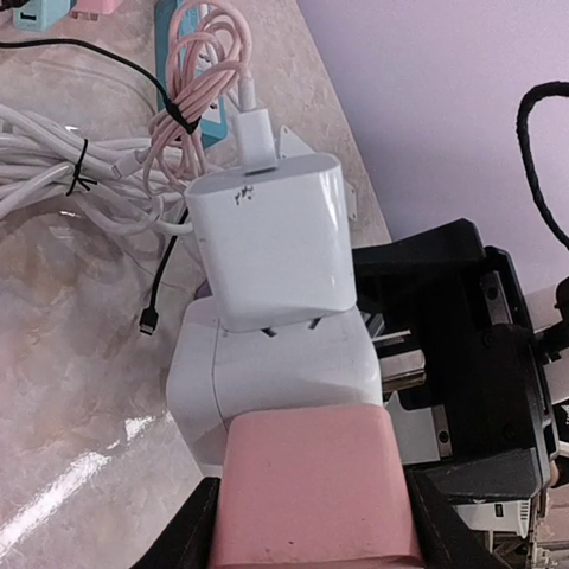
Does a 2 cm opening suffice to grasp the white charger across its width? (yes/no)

No

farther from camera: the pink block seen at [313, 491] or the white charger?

white charger

